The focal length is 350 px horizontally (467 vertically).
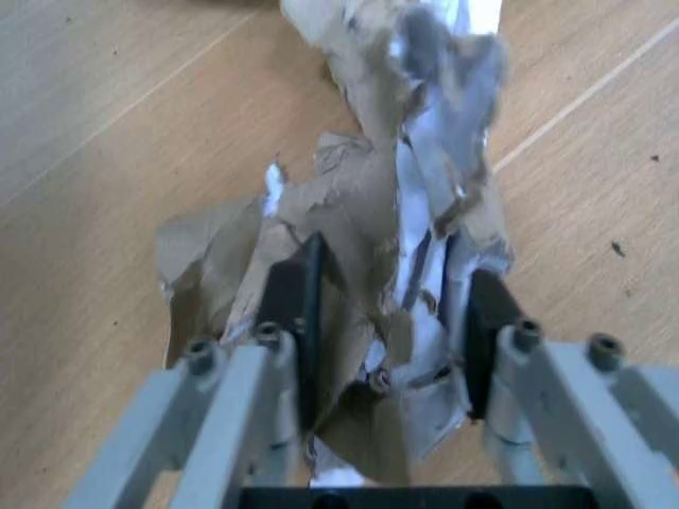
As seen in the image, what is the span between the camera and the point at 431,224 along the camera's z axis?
11.1cm

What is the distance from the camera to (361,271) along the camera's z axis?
12.6 cm

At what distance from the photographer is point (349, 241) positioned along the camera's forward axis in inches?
5.09

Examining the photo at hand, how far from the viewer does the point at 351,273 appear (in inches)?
4.97

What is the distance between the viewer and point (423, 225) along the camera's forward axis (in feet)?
0.363

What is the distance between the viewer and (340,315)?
4.87 inches

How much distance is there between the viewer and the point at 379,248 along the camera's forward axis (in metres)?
0.124

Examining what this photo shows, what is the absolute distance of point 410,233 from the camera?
0.363 feet
